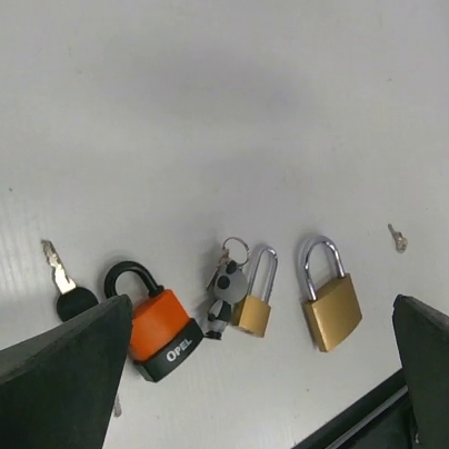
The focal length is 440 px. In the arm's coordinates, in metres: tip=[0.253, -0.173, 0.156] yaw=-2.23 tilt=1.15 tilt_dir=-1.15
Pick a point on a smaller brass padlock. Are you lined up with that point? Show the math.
Smaller brass padlock: pixel (250, 317)
Spot straight below the gripper: (83, 294)
Error right in the image ≈ 0.125 m
Error up in the image ≈ -0.021 m
Image right, in the arm's axes = (cos(yaw), sin(yaw)) = (cos(-2.23), sin(-2.23)) = (-0.612, -0.790)
Image up, in the arm's axes = (-sin(yaw), cos(yaw)) = (0.790, -0.612)
Move = error right × image right + error up × image up = 0.125 × (-0.612, -0.790) + (-0.021) × (0.790, -0.612) = (-0.093, -0.086) m
Goal = tip + move = (0.253, -0.173) + (-0.093, -0.086) = (0.160, -0.259) m
Distance to move = √((-0.093)² + (-0.086)²) = 0.127 m
Lined up (within 0.02 m)? 0.127 ≥ 0.02, so no
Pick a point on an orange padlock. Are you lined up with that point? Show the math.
Orange padlock: pixel (167, 336)
Spot straight below the gripper: (83, 294)
Error right in the image ≈ 0.044 m
Error up in the image ≈ -0.026 m
Image right, in the arm's axes = (cos(yaw), sin(yaw)) = (cos(-2.23), sin(-2.23)) = (-0.612, -0.790)
Image up, in the arm's axes = (-sin(yaw), cos(yaw)) = (0.790, -0.612)
Move = error right × image right + error up × image up = 0.044 × (-0.612, -0.790) + (-0.026) × (0.790, -0.612) = (-0.047, -0.019) m
Goal = tip + move = (0.253, -0.173) + (-0.047, -0.019) = (0.206, -0.192) m
Distance to move = √((-0.047)² + (-0.019)²) = 0.051 m
Lined up (within 0.02 m)? 0.051 ≥ 0.02, so no
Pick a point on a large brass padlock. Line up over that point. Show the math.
Large brass padlock: pixel (332, 309)
Spot straight below the gripper: (83, 294)
Error right in the image ≈ 0.223 m
Error up in the image ≈ -0.020 m
Image right, in the arm's axes = (cos(yaw), sin(yaw)) = (cos(-2.23), sin(-2.23)) = (-0.612, -0.790)
Image up, in the arm's axes = (-sin(yaw), cos(yaw)) = (0.790, -0.612)
Move = error right × image right + error up × image up = 0.223 × (-0.612, -0.790) + (-0.020) × (0.790, -0.612) = (-0.152, -0.164) m
Goal = tip + move = (0.253, -0.173) + (-0.152, -0.164) = (0.101, -0.337) m
Distance to move = √((-0.152)² + (-0.164)²) = 0.224 m
Lined up before the move (within 0.02 m)? 0.224 ≥ 0.02, so no
